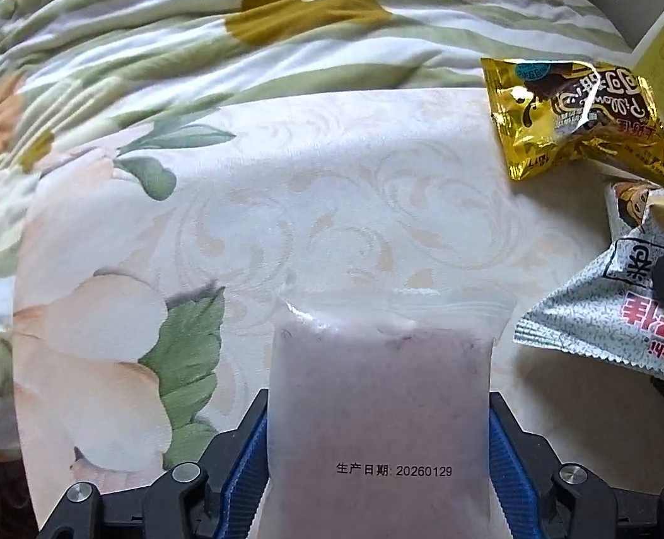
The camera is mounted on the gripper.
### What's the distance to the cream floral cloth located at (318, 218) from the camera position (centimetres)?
16.8

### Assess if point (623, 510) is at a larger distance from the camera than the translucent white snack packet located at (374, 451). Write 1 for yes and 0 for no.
0

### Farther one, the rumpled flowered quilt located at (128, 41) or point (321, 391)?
rumpled flowered quilt located at (128, 41)

